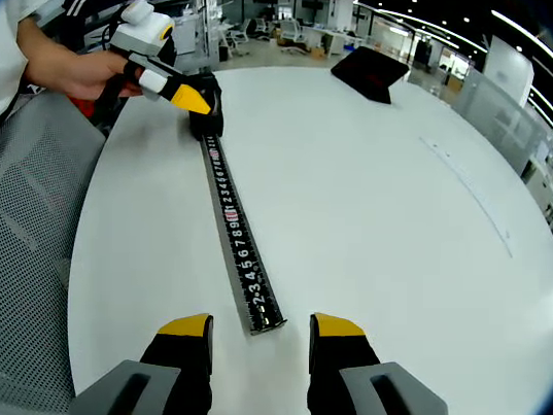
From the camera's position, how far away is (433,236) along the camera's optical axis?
21.4 cm

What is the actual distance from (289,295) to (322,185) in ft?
0.428

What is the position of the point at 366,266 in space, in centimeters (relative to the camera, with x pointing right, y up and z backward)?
(8.3, -5.4, -18.5)

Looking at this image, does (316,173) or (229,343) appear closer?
(229,343)

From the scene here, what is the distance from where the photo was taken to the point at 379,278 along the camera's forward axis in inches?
6.98

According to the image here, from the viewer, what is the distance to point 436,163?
12.47 inches

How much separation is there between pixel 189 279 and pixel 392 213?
0.729ft

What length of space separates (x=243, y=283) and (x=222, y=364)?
6.4 centimetres

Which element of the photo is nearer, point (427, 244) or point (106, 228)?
point (106, 228)

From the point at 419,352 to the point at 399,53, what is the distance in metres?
5.917

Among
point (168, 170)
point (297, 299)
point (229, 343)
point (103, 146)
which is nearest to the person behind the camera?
point (229, 343)

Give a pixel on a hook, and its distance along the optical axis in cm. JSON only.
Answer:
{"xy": [268, 323], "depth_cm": 13.3}

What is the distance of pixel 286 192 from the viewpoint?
0.759 feet

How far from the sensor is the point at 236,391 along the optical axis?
0.111m

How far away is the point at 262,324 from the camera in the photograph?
0.435 ft

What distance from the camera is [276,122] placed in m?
0.325

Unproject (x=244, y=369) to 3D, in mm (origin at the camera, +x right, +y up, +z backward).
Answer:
(-20, -115, -123)

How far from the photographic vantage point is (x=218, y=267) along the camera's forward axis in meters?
0.171
